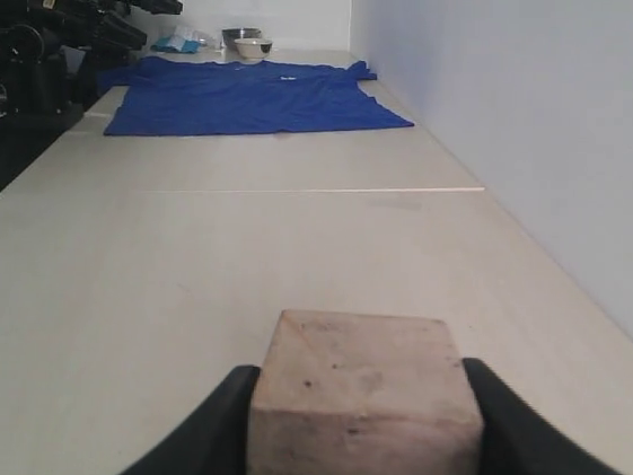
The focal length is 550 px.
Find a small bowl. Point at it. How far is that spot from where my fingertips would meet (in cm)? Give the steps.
Where the fingertips would meet: at (357, 408), depth: about 12.0 cm
Small bowl: at (253, 47), depth: about 179.3 cm
Ahead = object depth - fingertip depth = 179.3 - 12.0 = 167.3 cm
Right of the fingertips: about -31.3 cm
Down from the fingertips: about -69.1 cm
Straight-line distance = sqrt(ahead^2 + right^2 + down^2) = sqrt(167.3^2 + (-31.3)^2 + (-69.1)^2) = 183.7 cm
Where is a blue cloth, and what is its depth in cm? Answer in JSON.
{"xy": [175, 98], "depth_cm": 126.2}
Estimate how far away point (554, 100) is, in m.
0.65
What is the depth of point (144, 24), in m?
1.84
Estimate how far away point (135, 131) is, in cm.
103.7
